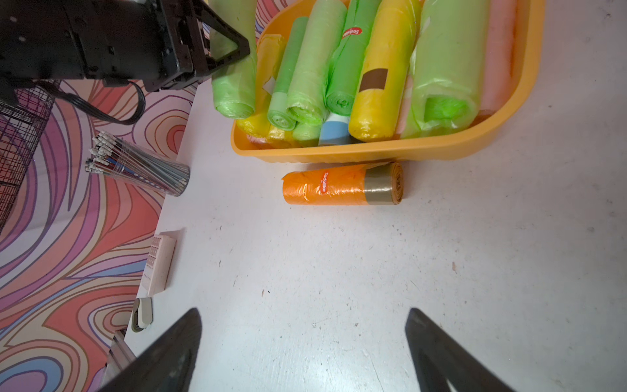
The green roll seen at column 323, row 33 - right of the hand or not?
yep
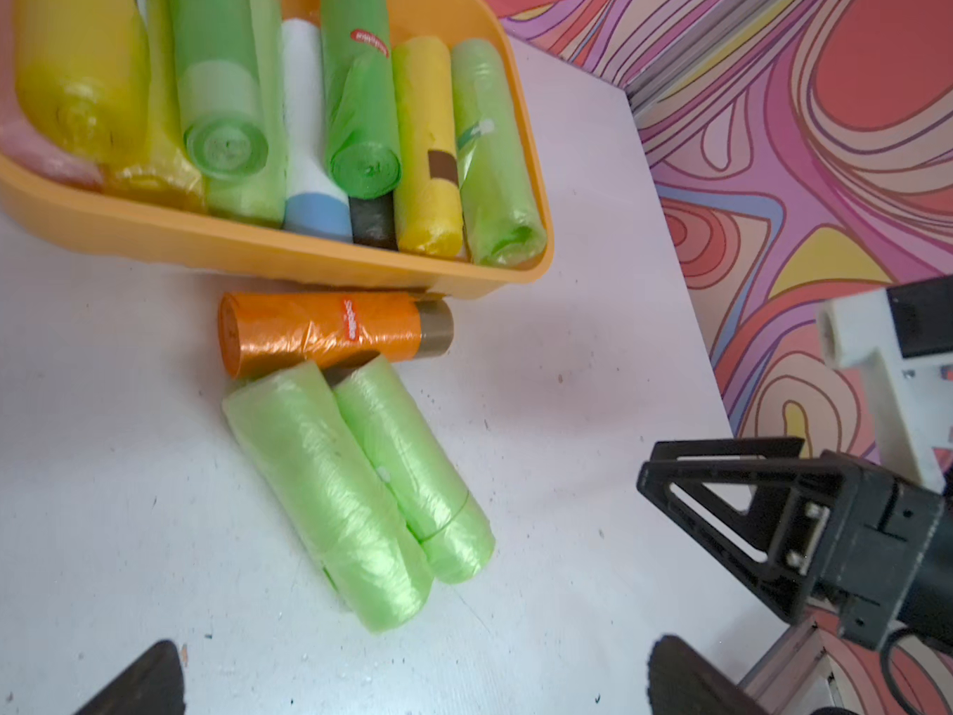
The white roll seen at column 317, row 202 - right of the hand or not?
nope
